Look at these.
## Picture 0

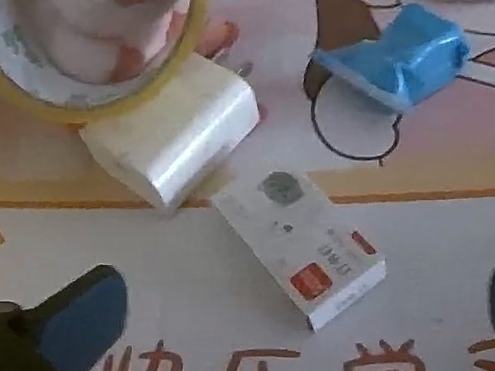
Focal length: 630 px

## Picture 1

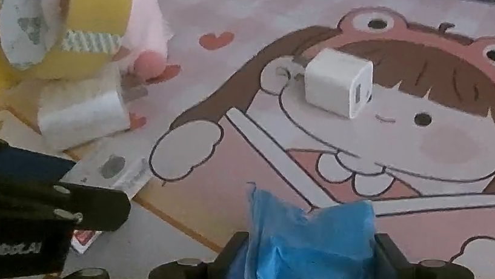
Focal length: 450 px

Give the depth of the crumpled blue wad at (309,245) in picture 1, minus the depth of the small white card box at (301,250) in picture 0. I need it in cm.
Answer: -6.1 cm.
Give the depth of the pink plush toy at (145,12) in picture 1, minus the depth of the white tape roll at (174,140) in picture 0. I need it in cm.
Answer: 4.9 cm.
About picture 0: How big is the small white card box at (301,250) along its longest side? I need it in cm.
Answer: 5.6 cm.
